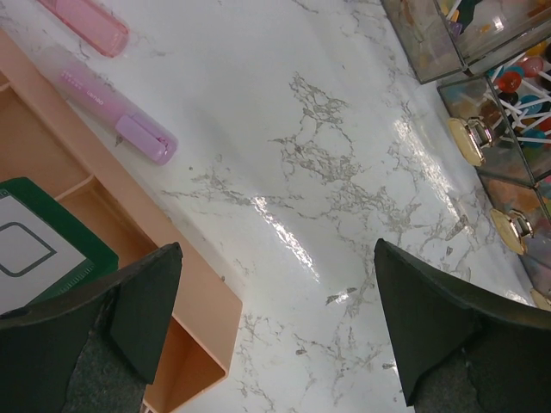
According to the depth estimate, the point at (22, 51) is 25.9 centimetres from the camera.
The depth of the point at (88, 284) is 9.7 centimetres.
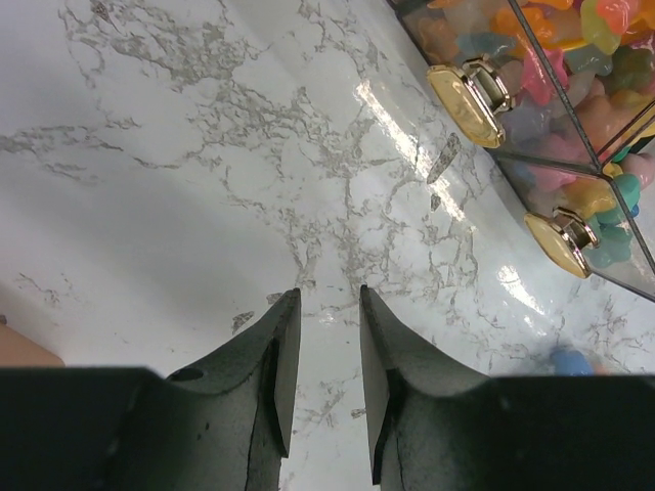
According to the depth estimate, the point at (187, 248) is 17.9 centimetres from the camera.
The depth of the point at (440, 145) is 19.2 centimetres.
